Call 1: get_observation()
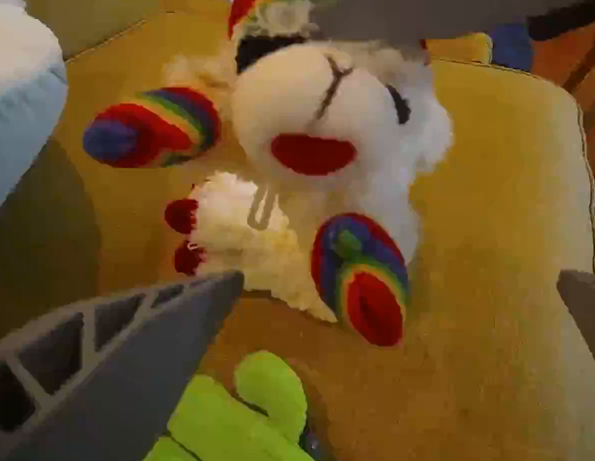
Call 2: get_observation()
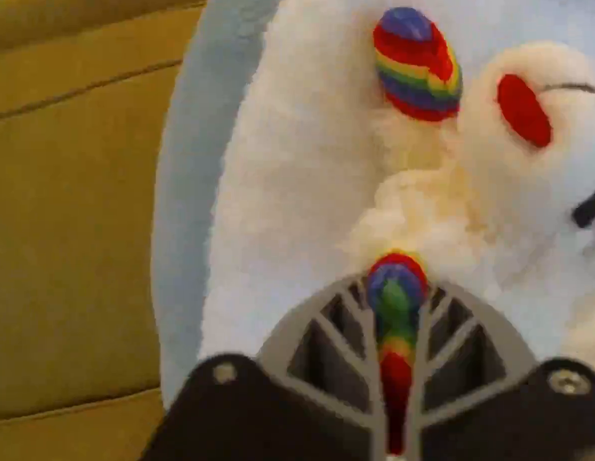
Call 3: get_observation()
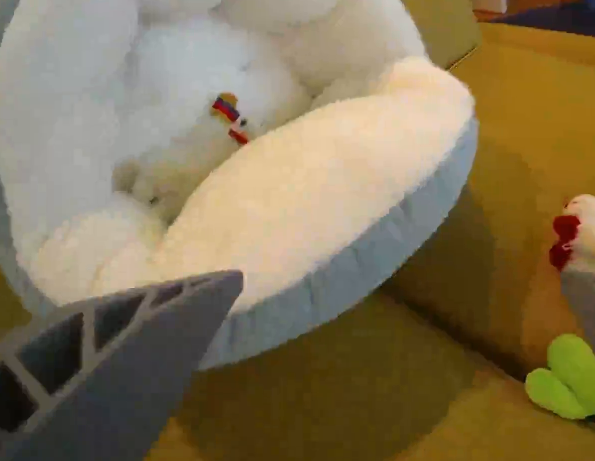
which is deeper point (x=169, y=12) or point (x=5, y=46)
Point (x=169, y=12)
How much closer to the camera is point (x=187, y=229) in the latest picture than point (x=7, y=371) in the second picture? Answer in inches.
4.5 inches
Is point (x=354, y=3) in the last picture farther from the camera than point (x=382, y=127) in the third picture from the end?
Yes
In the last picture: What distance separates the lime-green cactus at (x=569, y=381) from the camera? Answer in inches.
Approximately 15.4 inches
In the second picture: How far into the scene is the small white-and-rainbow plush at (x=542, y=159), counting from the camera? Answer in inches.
Approximately 4.5 inches
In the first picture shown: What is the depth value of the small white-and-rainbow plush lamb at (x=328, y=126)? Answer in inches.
Approximately 4.1 inches
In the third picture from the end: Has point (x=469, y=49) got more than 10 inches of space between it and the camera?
Yes
